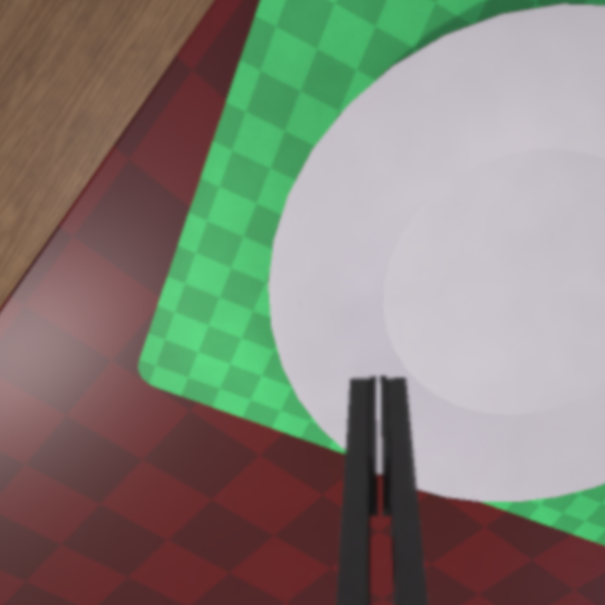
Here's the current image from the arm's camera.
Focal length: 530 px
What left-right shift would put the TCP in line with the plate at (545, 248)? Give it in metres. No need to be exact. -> Probably 0.08 m to the right.
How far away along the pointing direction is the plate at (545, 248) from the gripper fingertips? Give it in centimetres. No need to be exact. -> Still 12 cm.
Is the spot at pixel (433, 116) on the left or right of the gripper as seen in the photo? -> Right, I think.
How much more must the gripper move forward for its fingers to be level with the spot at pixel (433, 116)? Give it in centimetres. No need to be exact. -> Around 12 cm to go.
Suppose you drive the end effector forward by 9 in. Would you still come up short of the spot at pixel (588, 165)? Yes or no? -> no
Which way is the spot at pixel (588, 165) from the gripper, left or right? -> Right!
